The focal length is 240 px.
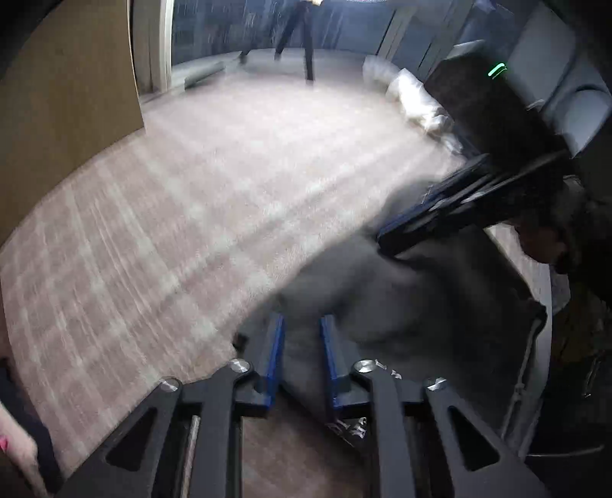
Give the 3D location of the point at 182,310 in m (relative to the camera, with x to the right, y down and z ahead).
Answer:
(-0.079, 0.034, 0.138)

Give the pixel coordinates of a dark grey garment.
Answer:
(383, 303)

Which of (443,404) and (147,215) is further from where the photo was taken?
(147,215)

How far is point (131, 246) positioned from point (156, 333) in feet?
0.241

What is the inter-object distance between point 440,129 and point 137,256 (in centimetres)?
44.7

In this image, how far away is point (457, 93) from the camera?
8.2cm

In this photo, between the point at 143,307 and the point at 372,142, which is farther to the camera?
the point at 372,142

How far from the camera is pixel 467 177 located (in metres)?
0.126

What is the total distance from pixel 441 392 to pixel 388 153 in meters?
0.278

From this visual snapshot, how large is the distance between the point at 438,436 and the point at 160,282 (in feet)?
0.565

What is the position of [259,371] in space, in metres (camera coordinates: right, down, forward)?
(-0.015, 0.040, 0.076)

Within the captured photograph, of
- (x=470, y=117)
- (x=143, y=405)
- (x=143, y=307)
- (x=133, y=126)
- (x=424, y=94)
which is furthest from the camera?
(x=424, y=94)

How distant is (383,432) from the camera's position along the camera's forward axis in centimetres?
4.6

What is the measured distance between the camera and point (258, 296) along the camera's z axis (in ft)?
0.495

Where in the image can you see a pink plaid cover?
(172, 215)

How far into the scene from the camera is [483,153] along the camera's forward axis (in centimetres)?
9.8

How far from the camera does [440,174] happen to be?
271 millimetres

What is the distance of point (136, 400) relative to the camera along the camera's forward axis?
0.099 m

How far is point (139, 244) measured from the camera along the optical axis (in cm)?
15.1
